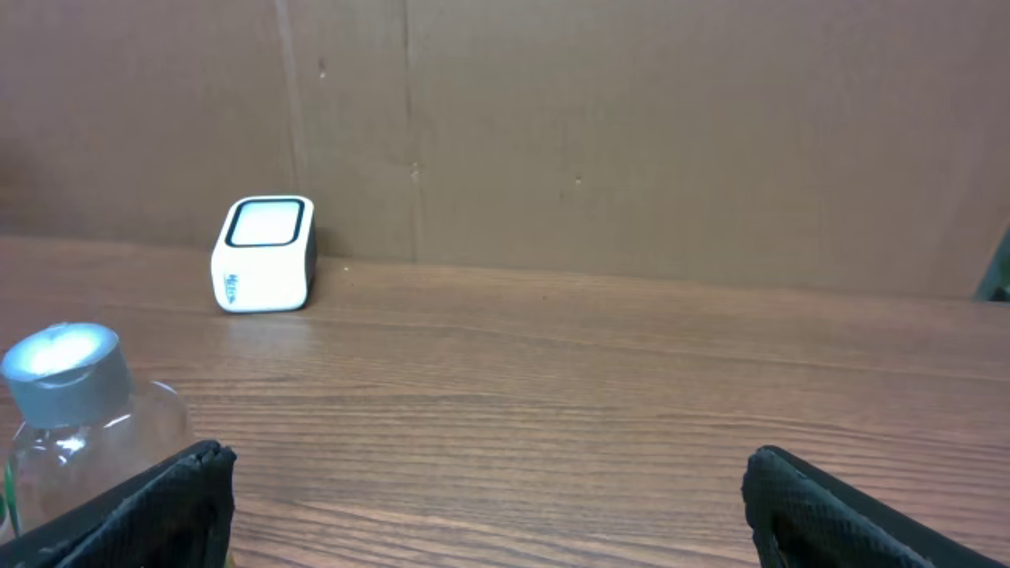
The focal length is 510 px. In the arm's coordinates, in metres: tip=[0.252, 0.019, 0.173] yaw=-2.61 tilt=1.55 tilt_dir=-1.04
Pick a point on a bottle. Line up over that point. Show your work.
Bottle: pixel (106, 420)
Where the gripper would land: below the image
Error right in the image ≈ -0.137 m
Error up in the image ≈ 0.068 m
Image right, in the arm's axes = (cos(yaw), sin(yaw)) = (cos(-2.61), sin(-2.61)) = (-0.862, -0.507)
Image up, in the arm's axes = (-sin(yaw), cos(yaw)) = (0.507, -0.862)
Move = error right × image right + error up × image up = -0.137 × (-0.862, -0.507) + 0.068 × (0.507, -0.862) = (0.153, 0.011) m
Goal = tip + move = (0.252, 0.019) + (0.153, 0.011) = (0.405, 0.030) m
Distance to move = √(0.153² + 0.011²) = 0.153 m
Lined up before the move (within 0.02 m)? 0.153 ≥ 0.02, so no
